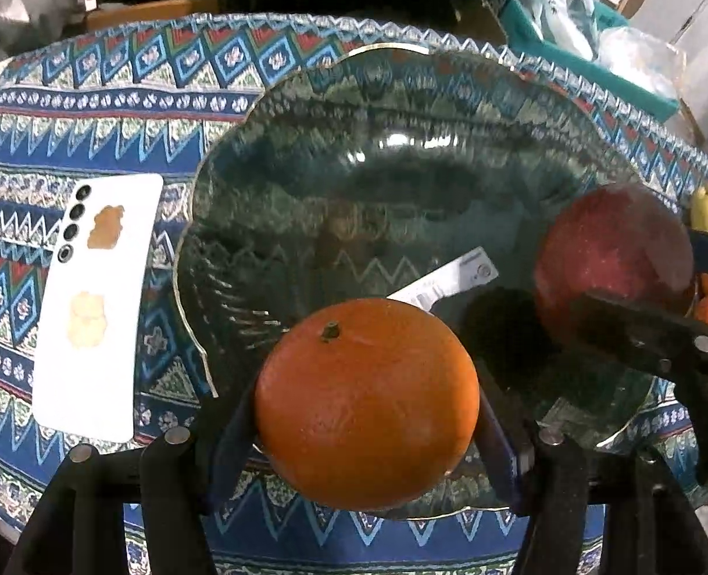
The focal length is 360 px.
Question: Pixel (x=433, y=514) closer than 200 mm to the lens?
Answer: Yes.

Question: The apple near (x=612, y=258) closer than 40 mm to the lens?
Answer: No.

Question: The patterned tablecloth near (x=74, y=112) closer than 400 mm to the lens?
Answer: Yes.

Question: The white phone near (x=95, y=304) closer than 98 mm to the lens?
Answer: No.

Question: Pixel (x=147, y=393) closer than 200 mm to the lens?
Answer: Yes.

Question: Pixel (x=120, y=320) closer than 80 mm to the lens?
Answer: No.

